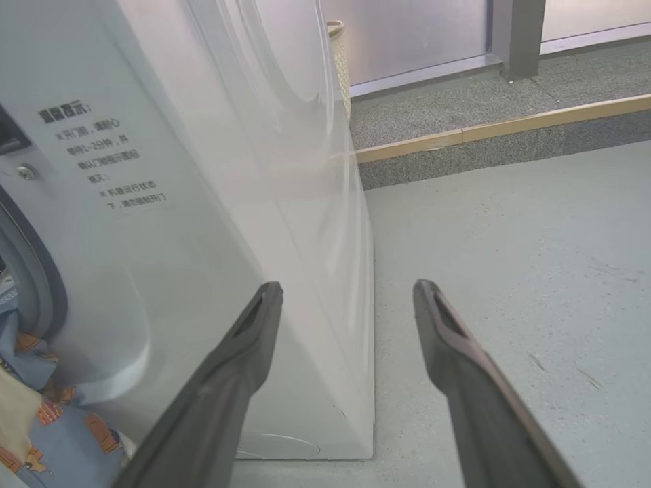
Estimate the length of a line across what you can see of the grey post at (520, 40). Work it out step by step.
Physical size ≈ 11.8 cm
Edges: (490, 40), (541, 40)
Size in the image = 541 - 490 = 51 px
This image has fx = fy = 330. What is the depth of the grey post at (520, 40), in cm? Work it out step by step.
Depth = focal length * physical size / size in the image = 330 * 11.8 / 51 = 76.4 cm
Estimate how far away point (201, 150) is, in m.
0.131
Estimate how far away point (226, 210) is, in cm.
14.7
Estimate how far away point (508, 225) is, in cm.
62.5
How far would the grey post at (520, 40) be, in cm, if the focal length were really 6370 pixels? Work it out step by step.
Depth = focal length * physical size / size in the image = 6370 * 11.8 / 51 = 1473.8 cm
